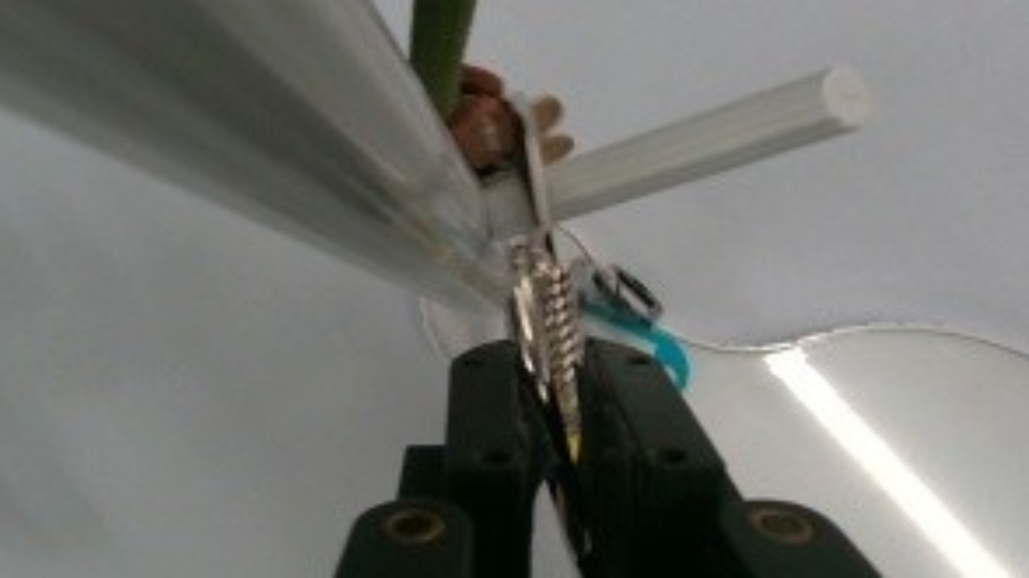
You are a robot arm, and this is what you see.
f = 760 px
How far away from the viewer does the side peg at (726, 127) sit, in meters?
0.087
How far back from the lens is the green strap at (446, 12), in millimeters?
85
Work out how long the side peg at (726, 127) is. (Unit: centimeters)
3.7
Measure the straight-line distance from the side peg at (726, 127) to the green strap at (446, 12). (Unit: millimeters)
34
